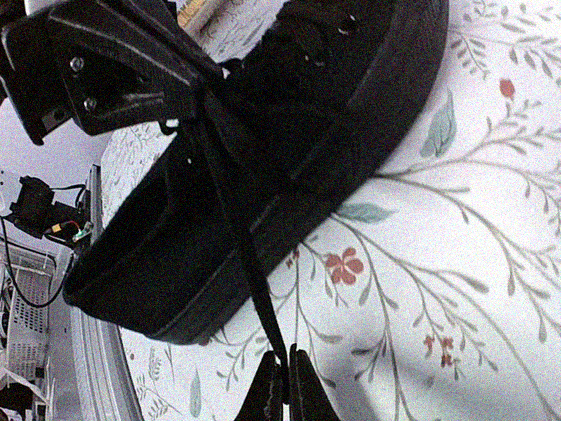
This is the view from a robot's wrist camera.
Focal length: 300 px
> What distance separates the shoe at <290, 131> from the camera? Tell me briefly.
Depth: 99 millimetres.
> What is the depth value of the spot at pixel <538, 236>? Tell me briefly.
It's 66 millimetres away.
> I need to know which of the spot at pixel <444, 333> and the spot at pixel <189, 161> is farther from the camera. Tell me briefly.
The spot at pixel <189, 161> is the farther one.
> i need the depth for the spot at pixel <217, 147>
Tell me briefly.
The depth is 92 millimetres.
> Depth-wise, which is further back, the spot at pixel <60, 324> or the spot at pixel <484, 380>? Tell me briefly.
Looks like the spot at pixel <60, 324>.
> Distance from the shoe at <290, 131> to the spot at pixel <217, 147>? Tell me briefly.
The distance is about 25 millimetres.
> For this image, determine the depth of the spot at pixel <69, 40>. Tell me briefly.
Approximately 83 millimetres.
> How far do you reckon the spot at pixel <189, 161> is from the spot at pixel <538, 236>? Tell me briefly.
roughly 120 millimetres
